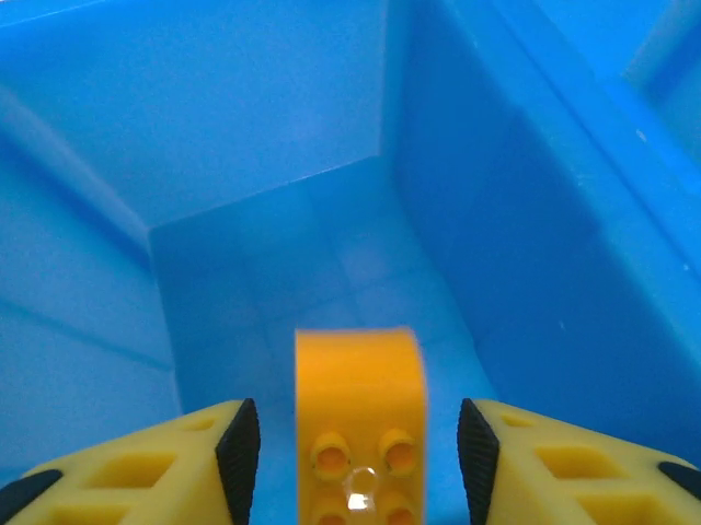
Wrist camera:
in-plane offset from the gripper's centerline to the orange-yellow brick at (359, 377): Right 0.0cm, up 1.7cm
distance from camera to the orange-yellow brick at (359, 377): 8.2cm
